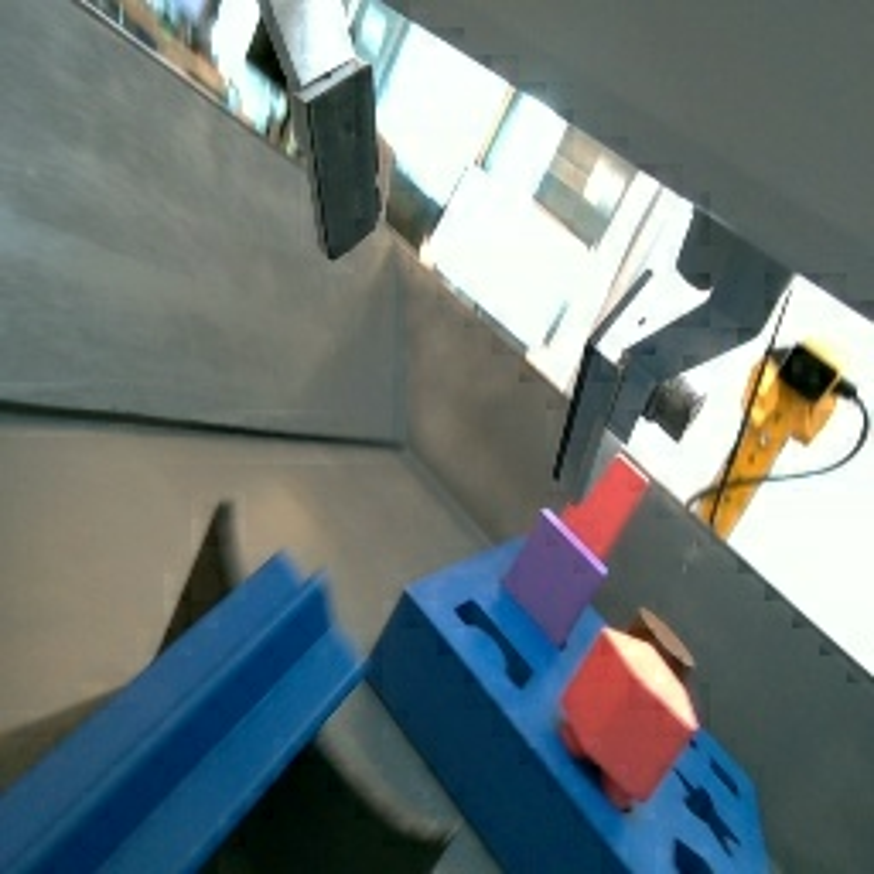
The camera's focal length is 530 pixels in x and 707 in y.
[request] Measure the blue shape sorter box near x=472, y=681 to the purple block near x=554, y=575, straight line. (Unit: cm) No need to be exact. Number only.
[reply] 11
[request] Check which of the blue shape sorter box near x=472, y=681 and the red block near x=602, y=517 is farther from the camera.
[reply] red block
